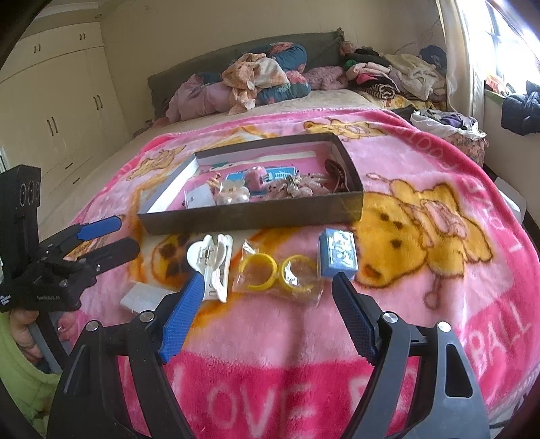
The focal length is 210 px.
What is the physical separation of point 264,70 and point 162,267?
1.230 metres

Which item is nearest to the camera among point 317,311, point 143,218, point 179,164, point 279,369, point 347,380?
point 347,380

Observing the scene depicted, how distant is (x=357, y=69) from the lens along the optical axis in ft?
3.720

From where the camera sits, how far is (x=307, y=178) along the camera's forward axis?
0.260 metres

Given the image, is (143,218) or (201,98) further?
(201,98)

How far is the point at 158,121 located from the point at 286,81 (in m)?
1.383

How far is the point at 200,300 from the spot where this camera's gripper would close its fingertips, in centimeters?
4.6

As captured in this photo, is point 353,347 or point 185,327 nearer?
point 185,327

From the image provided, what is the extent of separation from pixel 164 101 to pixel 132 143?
3.069ft

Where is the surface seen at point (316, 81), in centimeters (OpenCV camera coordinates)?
(37.8, -109.5, 131.6)

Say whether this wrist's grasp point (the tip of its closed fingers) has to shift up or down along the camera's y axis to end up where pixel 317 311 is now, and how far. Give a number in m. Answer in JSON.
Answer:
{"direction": "down", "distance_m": 0.039}

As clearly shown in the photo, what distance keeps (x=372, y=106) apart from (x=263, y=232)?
868 mm

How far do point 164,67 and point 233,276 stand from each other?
106.44 inches

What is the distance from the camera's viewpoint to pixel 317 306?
163 mm

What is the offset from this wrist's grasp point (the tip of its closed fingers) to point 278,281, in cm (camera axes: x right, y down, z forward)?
(0.9, 1.7, 5.3)

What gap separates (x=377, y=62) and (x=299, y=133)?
57.19 inches

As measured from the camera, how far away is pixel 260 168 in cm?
29.0

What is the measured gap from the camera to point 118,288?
0.688ft

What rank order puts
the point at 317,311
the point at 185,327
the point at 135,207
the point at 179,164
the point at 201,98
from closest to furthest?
the point at 185,327, the point at 317,311, the point at 135,207, the point at 179,164, the point at 201,98

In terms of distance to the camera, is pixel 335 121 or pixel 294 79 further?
pixel 294 79

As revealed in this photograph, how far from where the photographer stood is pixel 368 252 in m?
0.190

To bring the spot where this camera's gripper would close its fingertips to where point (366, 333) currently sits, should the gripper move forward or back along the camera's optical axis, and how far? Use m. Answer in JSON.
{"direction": "back", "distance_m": 0.062}

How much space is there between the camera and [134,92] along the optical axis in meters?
1.916

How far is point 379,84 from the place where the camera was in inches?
43.46

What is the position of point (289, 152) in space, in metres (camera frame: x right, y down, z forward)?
(0.043, -0.139, 0.398)

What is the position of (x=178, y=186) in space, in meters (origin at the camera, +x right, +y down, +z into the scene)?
(-0.172, -0.068, 0.366)

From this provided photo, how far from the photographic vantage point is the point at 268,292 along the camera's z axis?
7.22 inches
